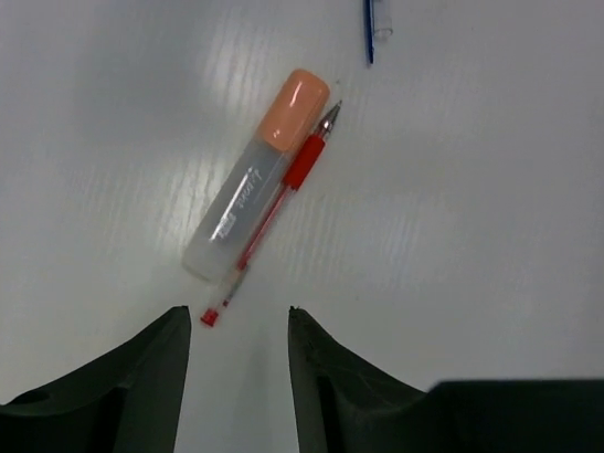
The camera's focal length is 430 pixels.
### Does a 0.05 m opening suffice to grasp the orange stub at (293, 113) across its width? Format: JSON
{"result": true}

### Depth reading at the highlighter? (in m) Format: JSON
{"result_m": 0.227}

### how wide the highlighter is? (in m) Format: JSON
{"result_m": 0.026}

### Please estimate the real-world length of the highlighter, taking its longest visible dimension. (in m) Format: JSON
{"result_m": 0.118}

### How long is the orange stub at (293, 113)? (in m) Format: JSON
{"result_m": 0.043}

